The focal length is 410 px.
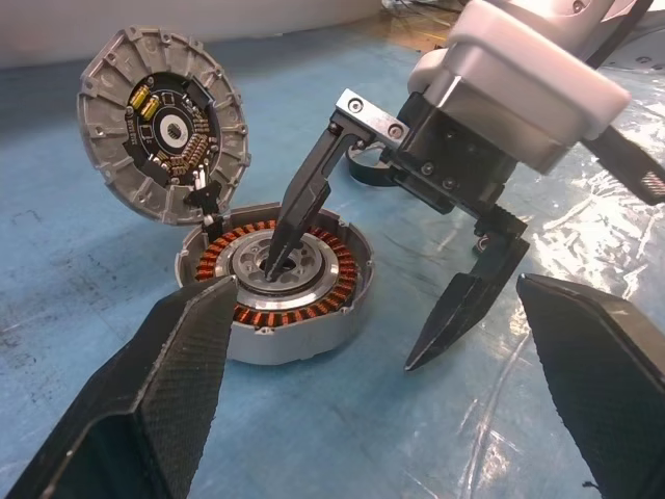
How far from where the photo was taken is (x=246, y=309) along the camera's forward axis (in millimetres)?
174

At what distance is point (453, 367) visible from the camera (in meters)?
0.19

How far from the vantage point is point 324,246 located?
20.8cm

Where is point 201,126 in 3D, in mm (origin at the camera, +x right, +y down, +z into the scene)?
(-67, -64, 209)

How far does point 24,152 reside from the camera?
0.31m

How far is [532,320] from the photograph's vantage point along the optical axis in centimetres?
9.4

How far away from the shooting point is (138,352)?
0.07m

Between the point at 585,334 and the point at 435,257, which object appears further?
the point at 435,257

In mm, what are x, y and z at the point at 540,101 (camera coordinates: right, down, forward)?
(61, -44, 120)

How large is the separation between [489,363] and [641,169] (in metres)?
0.10

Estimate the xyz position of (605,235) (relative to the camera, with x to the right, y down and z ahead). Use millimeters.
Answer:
(191, -11, 285)

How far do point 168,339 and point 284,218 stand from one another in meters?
0.12

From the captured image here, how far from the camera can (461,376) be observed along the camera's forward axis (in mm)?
187

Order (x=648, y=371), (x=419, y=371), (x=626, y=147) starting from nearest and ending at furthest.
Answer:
(x=648, y=371) < (x=626, y=147) < (x=419, y=371)

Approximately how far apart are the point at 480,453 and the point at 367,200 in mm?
181

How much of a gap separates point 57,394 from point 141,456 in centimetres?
13.8

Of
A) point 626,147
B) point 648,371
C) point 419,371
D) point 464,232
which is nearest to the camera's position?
point 648,371

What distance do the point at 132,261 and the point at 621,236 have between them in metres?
0.32

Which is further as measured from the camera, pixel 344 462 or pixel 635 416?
pixel 344 462

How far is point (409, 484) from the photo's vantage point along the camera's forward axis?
0.488ft

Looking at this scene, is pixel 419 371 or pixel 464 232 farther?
pixel 464 232

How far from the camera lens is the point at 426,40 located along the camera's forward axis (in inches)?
26.39

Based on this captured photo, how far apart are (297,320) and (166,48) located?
13.7cm
